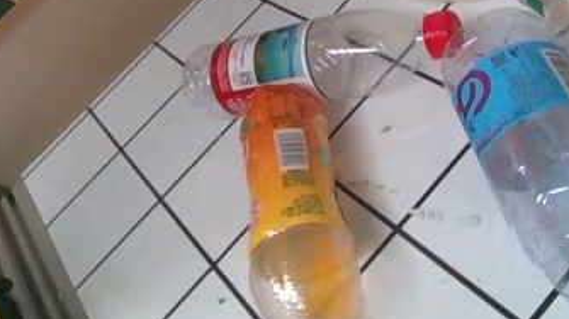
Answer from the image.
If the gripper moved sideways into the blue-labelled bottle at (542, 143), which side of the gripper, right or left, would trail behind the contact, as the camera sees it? left
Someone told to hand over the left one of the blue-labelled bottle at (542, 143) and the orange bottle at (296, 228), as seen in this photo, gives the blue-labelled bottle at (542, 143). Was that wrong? yes
